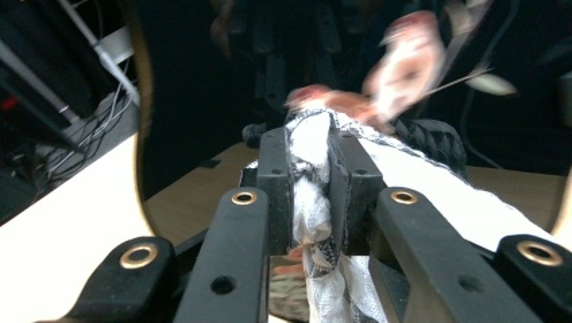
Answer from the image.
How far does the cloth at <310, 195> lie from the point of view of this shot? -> 0.10 m
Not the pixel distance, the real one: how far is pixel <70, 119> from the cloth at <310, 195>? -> 2.22 m
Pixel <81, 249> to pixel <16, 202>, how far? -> 1.26 m
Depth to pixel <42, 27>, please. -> 1.54 m
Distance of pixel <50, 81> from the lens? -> 1.64 m
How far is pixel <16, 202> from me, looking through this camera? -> 1.20 m
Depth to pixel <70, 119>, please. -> 1.83 m
